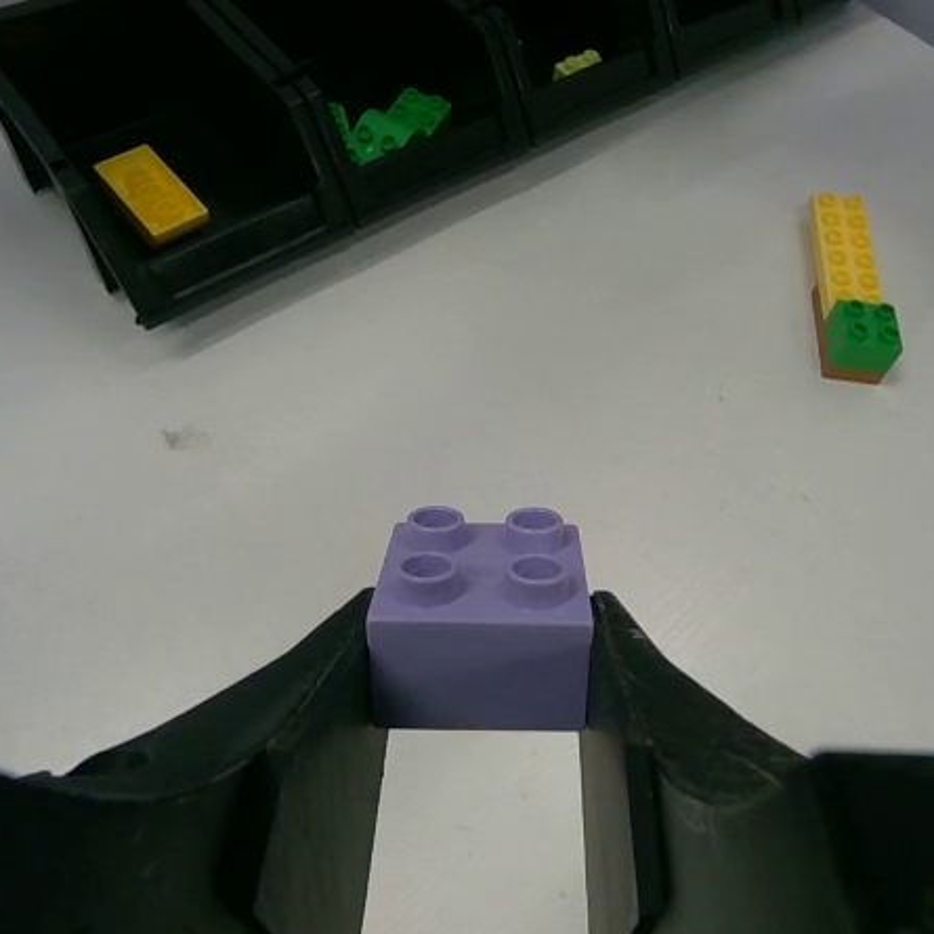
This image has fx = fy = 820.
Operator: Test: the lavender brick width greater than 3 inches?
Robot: no
